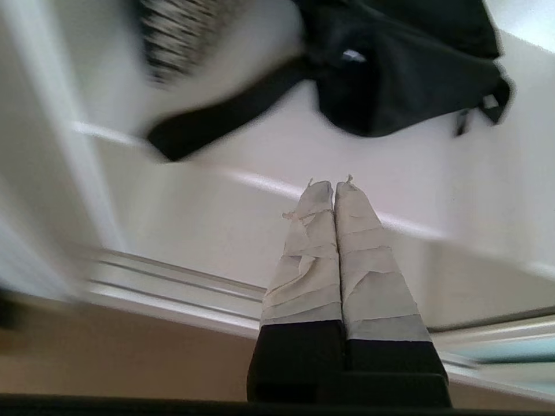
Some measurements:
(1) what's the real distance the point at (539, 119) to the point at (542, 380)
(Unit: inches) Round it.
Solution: ~20in
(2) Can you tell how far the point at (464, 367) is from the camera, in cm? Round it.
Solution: ~87cm
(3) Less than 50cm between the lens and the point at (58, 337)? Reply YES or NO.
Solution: NO
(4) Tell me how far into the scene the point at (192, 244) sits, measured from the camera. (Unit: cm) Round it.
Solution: ~81cm
